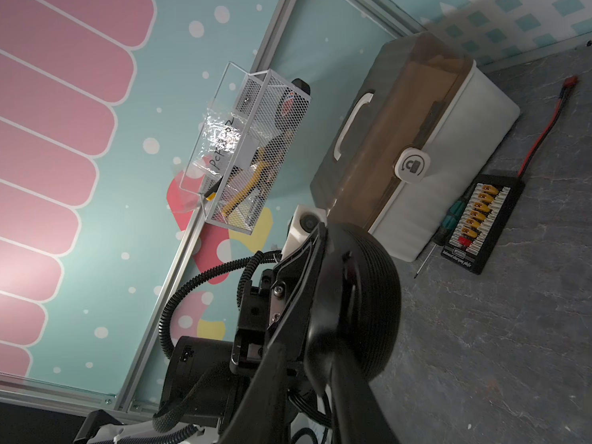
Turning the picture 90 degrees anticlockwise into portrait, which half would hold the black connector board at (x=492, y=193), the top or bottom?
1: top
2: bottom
1: top
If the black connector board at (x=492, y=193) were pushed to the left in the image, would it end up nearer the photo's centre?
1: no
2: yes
2: yes
